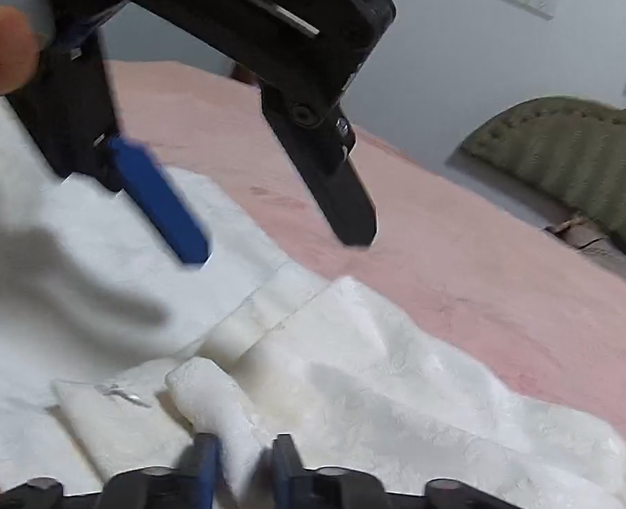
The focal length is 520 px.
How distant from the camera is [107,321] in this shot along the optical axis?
0.203 meters

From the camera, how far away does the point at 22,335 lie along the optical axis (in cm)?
17.8

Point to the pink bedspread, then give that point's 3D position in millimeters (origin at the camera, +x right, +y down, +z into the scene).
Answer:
[562, 291], at (267, 32, 511)

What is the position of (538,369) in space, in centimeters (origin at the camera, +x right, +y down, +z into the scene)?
(15.8, 7.4, 33.0)

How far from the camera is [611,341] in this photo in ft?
1.469

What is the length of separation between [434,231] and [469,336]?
0.614 feet

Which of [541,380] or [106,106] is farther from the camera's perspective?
[541,380]

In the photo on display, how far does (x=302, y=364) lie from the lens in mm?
168

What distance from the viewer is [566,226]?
1244 millimetres

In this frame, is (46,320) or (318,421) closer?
(318,421)

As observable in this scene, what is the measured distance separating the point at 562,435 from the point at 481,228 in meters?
0.418

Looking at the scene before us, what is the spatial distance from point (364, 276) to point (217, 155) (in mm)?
192

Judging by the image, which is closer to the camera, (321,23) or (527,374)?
(321,23)

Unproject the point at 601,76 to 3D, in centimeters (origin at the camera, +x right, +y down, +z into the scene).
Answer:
(81.1, -51.7, 123.7)

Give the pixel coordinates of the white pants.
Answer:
(388, 375)

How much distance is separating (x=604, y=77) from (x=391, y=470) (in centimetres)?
146.6

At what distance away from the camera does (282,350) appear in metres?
0.170

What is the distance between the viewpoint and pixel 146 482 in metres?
0.084

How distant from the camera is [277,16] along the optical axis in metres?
0.113
